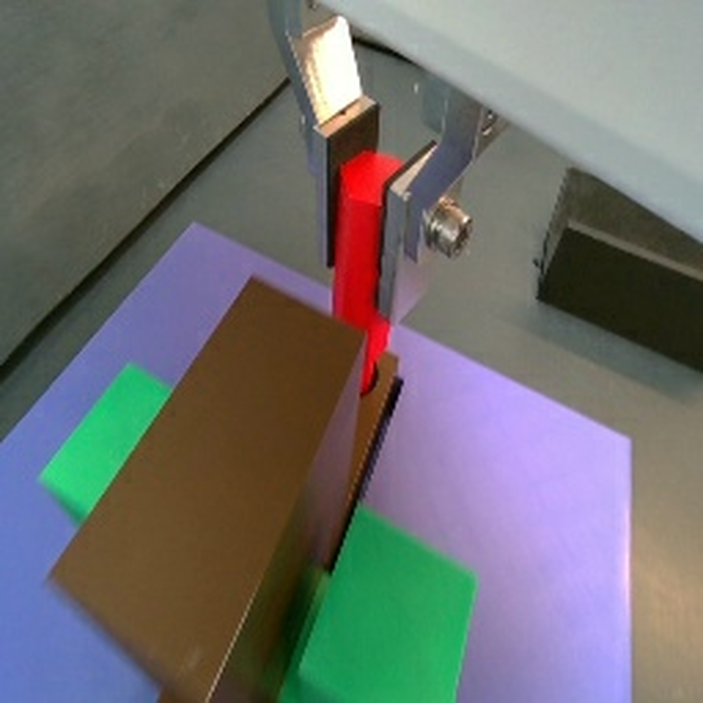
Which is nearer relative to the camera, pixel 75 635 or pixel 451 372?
pixel 75 635

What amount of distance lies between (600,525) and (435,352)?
8.3 centimetres

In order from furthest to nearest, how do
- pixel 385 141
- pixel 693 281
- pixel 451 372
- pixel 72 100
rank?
1. pixel 385 141
2. pixel 72 100
3. pixel 693 281
4. pixel 451 372

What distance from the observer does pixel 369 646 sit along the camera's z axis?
0.279 feet

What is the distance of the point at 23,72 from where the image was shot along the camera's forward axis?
26.0 centimetres

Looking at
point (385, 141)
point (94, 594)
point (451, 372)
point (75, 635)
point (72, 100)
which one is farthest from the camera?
point (385, 141)

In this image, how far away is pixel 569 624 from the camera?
14.3 cm

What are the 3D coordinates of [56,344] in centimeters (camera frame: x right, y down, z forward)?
(-17.1, -0.4, 25.4)

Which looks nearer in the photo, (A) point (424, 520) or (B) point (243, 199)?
(A) point (424, 520)

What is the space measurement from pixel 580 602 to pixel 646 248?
10.00 inches

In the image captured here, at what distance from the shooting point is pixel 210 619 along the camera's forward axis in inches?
2.53

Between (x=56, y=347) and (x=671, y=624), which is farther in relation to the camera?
(x=56, y=347)

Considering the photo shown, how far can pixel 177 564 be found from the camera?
0.068 meters

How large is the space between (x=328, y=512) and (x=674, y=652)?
186 mm

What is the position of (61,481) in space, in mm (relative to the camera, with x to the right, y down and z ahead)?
(-66, 22, 100)

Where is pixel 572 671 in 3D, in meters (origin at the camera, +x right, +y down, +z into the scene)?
(0.073, 0.076, 0.136)

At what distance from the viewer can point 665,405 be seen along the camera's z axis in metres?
0.264

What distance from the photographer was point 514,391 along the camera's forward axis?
19.2cm

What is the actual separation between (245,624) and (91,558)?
25 millimetres

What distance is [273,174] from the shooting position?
0.358 m

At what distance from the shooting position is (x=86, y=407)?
6.78 inches

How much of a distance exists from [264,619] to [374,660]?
0.023 m

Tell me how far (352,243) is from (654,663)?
19.6cm
